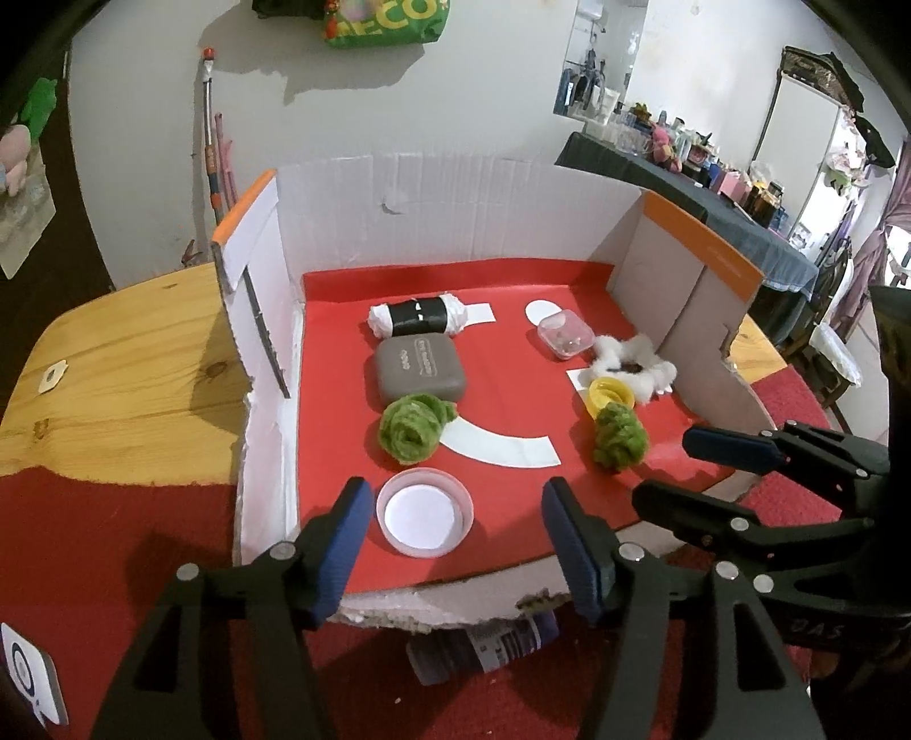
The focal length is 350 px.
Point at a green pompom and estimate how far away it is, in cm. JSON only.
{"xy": [413, 427], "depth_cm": 15.2}
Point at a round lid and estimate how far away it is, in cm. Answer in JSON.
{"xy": [426, 511], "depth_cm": 15.0}
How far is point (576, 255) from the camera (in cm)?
26.4
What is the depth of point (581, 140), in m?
0.943
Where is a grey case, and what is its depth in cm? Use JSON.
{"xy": [420, 368], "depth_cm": 18.9}
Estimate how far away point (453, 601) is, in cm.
11.0
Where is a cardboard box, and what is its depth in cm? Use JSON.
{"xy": [456, 211], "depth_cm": 22.0}
